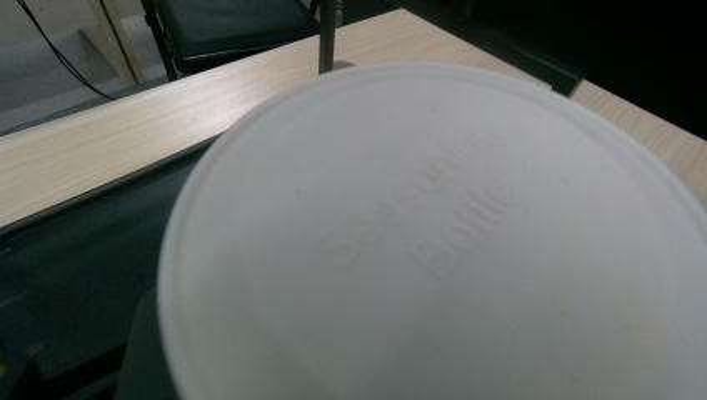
Prompt: Estimate the camera's range to point (185, 22).
a) 39 in
b) 23 in
Response: a)

Prompt: Estimate the camera's range to point (20, 94).
a) 25 in
b) 50 in
Response: b)

Prompt: Estimate the camera's range to point (606, 110).
a) 29 in
b) 11 in
c) 18 in
Response: c)

Prompt: Estimate the camera's range to point (105, 370).
a) 8 in
b) 4 in
Response: a)

Prompt: Estimate the camera's range to point (159, 185).
a) 6 in
b) 12 in
c) 3 in
d) 24 in
Response: b)

Prompt: Estimate the camera's range to point (17, 114).
a) 47 in
b) 91 in
Response: a)

Prompt: Estimate, in the real 3D scene, the distance from point (105, 370) to point (159, 185).
a) 11 in
b) 6 in
Response: b)

Prompt: Depth estimate for point (34, 59), please.
a) 24 in
b) 107 in
c) 51 in
Response: c)

